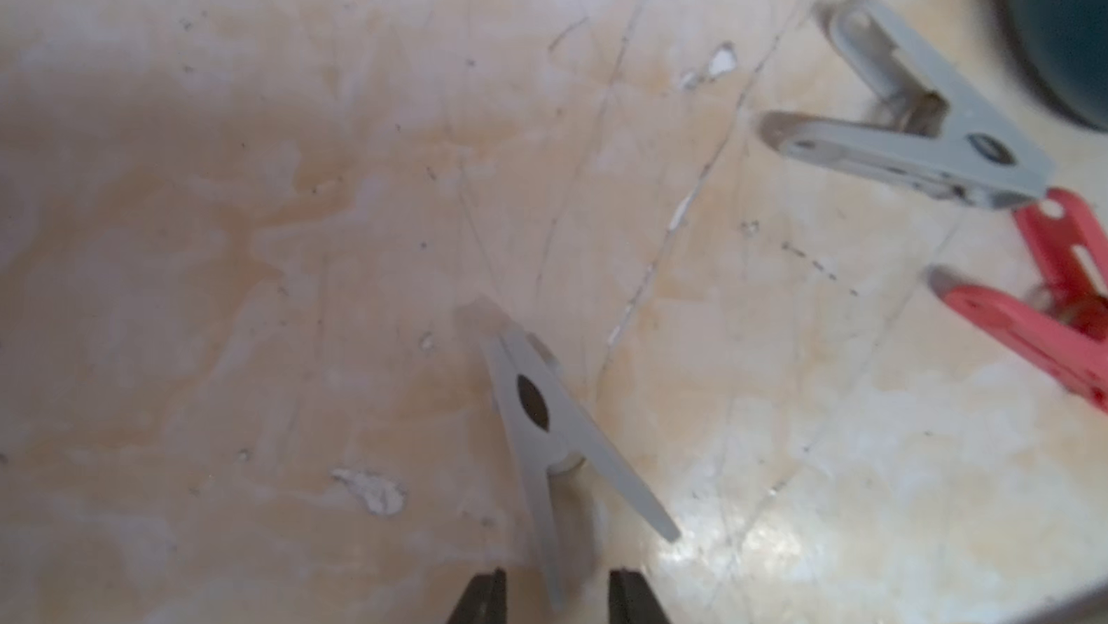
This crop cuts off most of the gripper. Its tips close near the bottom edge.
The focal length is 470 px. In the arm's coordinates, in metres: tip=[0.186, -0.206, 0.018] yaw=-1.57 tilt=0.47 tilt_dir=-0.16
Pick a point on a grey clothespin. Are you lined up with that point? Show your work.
Grey clothespin: pixel (544, 418)
Spot straight below the gripper: (548, 570)
Error right in the picture ~ -0.001 m
Error up in the picture ~ 0.032 m
Picture right, in the arm's axes = (cos(yaw), sin(yaw)) = (cos(-1.57), sin(-1.57)) = (0.001, -1.000)
Picture up, in the arm's axes = (-sin(yaw), cos(yaw)) = (1.000, 0.001)
Move = error right * picture right + error up * picture up = -0.001 * (0.001, -1.000) + 0.032 * (1.000, 0.001) = (0.032, 0.001) m
Target = tip + move = (0.186, -0.206) + (0.032, 0.001) = (0.218, -0.205) m
Distance to move = sqrt(0.032**2 + 0.001**2) = 0.032 m
Lined up (within 0.02 m)? 0.032 >= 0.02, so no
